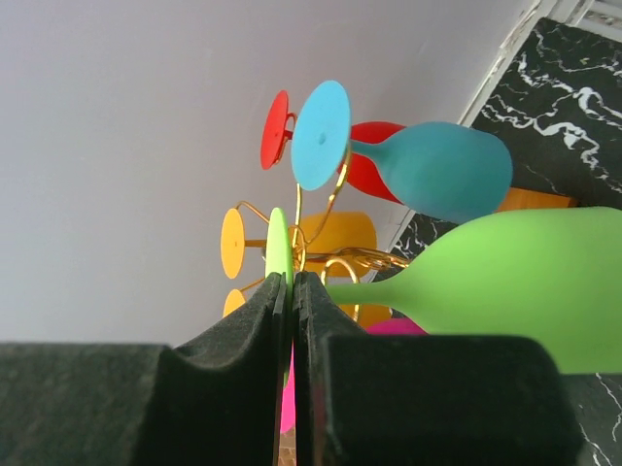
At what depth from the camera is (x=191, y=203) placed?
1.843 feet

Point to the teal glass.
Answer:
[437,170]

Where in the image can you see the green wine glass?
(525, 292)

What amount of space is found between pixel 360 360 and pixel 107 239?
60.7 cm

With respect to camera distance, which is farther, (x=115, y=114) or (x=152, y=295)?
(x=152, y=295)

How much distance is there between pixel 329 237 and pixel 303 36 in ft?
0.810

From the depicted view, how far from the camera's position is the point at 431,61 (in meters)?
0.533

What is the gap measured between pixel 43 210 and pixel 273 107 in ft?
1.173

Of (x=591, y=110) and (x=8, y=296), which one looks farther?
(x=8, y=296)

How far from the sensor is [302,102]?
515mm

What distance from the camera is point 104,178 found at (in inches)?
19.64

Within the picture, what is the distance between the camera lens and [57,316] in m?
0.622

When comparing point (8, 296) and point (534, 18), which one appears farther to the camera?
point (8, 296)

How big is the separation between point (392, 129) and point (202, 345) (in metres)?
0.343

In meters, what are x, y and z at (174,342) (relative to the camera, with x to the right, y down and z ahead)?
(-0.270, 0.208, 0.749)

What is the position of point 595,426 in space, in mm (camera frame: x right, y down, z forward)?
(22, 15, 30)

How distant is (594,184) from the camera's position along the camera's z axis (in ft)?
1.364

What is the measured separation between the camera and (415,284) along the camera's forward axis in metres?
0.170

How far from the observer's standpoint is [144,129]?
47.4 centimetres
